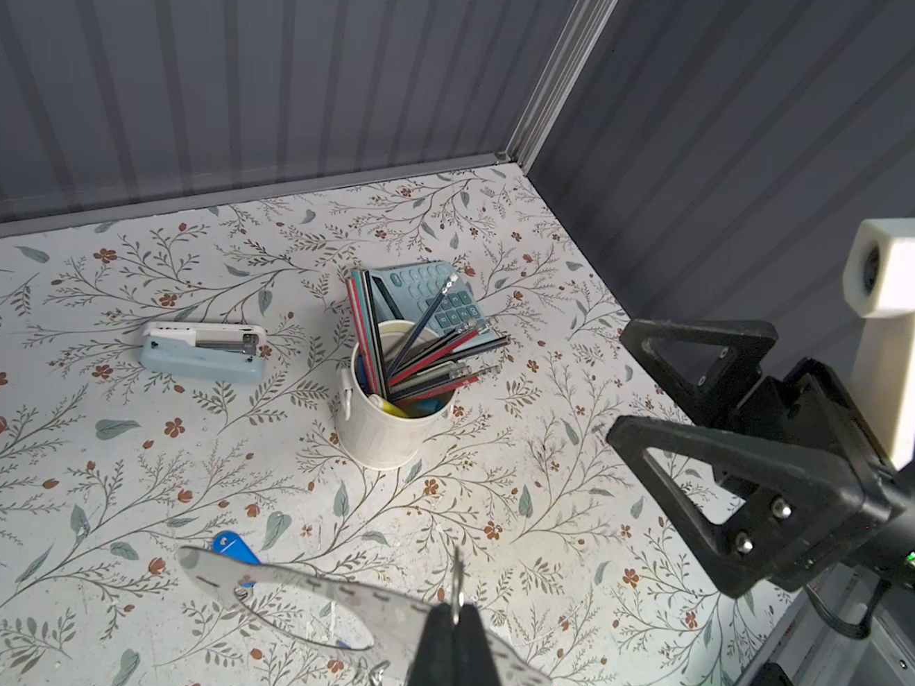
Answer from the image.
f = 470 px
**Question:** Does dragging the pale blue stapler rightward take it away from the middle of the image? Return JSON.
**Answer:** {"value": "no"}

**Question:** After turning this image 90 degrees to the left, is the pale blue stapler in the top or bottom half? Return JSON.
**Answer:** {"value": "bottom"}

**Question:** If a loop walks image rows from top to bottom, which of the white cup or the calculator does it hit last? Return JSON.
**Answer:** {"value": "the white cup"}

